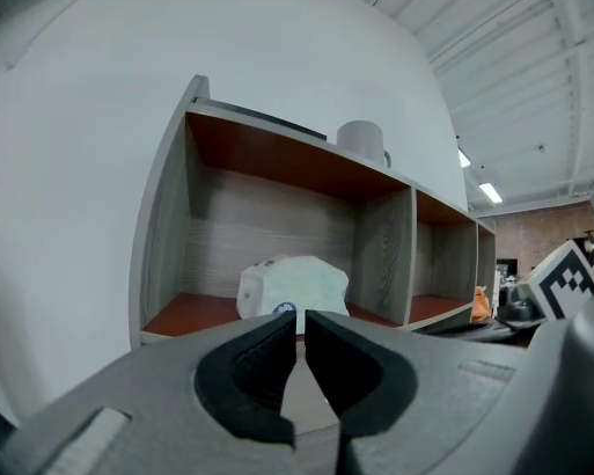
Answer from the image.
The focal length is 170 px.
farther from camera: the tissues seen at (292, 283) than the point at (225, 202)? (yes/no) no
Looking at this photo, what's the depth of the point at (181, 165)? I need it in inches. It's about 6.4in away.
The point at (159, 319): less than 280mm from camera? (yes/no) yes
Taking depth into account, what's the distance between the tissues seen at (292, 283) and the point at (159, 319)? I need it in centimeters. Around 13.9cm.
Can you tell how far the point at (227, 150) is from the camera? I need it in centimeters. It's about 20.2cm away.
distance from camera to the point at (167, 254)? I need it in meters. Roughly 0.170m from the viewpoint.
